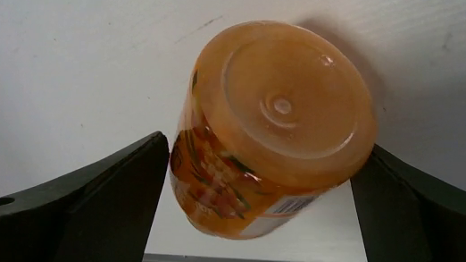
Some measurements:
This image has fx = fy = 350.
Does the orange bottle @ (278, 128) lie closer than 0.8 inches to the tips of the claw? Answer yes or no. No
